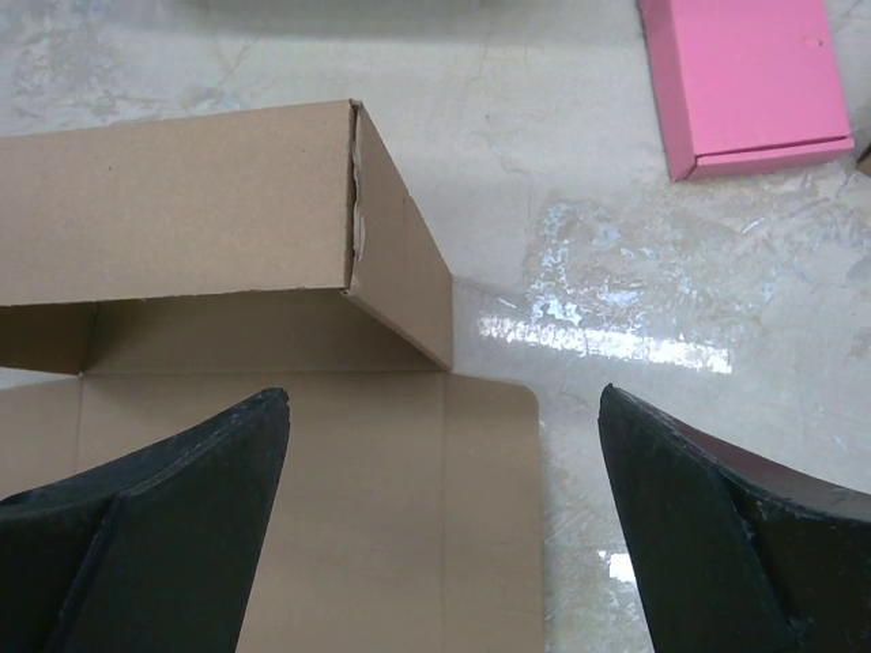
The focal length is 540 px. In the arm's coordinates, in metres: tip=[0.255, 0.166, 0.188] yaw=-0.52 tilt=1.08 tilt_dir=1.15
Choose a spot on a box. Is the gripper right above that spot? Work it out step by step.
Box: pixel (745, 75)
Going straight down, the gripper lands at: (497, 419)
Gap right in the picture ≈ 0.145 m
Gap up in the picture ≈ 0.188 m
Picture right, in the arm's axes = (cos(yaw), sin(yaw)) = (cos(-0.52), sin(-0.52)) = (0.868, -0.497)
Picture up, in the arm's axes = (-sin(yaw), cos(yaw)) = (0.497, 0.868)
Move = gap right * picture right + gap up * picture up = 0.145 * (0.868, -0.497) + 0.188 * (0.497, 0.868) = (0.219, 0.091) m
New position = tip + move = (0.255, 0.166) + (0.219, 0.091) = (0.474, 0.257) m
Distance to move = sqrt(0.219^2 + 0.091^2) = 0.237 m
Lined up (within 0.02 m)? 0.237 >= 0.02, so no
